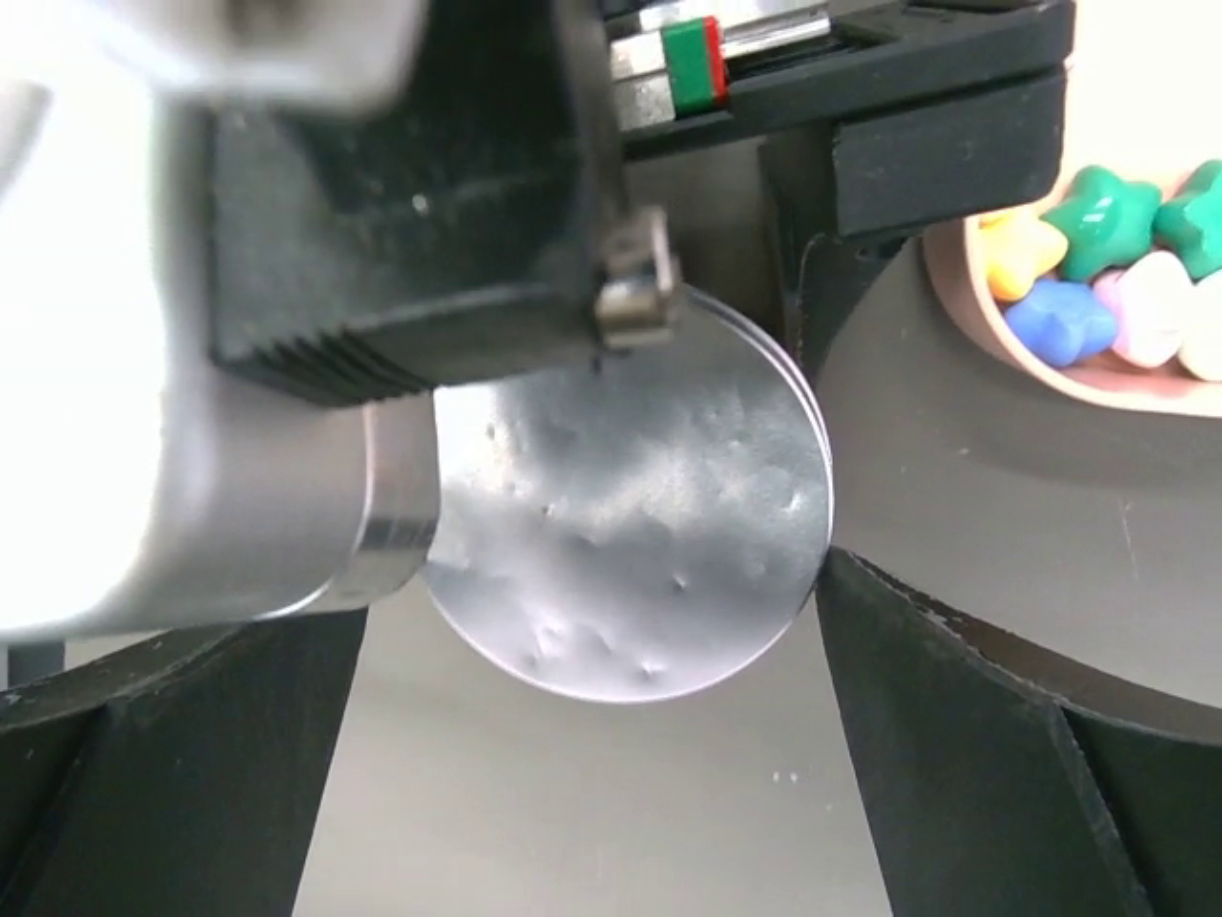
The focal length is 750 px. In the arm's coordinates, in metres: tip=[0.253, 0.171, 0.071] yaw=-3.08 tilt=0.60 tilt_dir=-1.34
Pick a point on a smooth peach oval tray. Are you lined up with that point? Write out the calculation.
Smooth peach oval tray: pixel (1138, 119)
Where the gripper would land if lowered vertically: (592, 566)
Offset right in the image ~ 0.114 m
Offset up in the image ~ 0.088 m
Image right, in the arm's axes = (cos(yaw), sin(yaw)) = (cos(-3.08), sin(-3.08)) = (-0.998, -0.062)
Image up, in the arm's axes = (-sin(yaw), cos(yaw)) = (0.062, -0.998)
Move = offset right * image right + offset up * image up = 0.114 * (-0.998, -0.062) + 0.088 * (0.062, -0.998) = (-0.108, -0.095) m
New position = tip + move = (0.253, 0.171) + (-0.108, -0.095) = (0.145, 0.076) m
Distance to move = sqrt((-0.108)**2 + (-0.095)**2) = 0.144 m
Lined up (within 0.02 m)? 0.144 >= 0.02, so no
